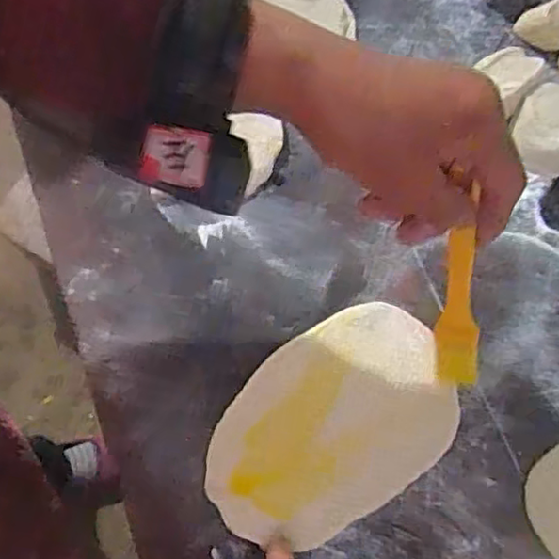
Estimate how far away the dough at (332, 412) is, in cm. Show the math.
Opposite edges: (206, 496), (436, 349)
Physical span ~ 16.0 cm
Apparent span = sqrt((436 - 206)**2 + (496 - 349)**2) = 273 px
Focal length ~ 640 px
Depth = focal length * physical span / apparent span = 640 * 16.0 / 273 = 37.5 cm
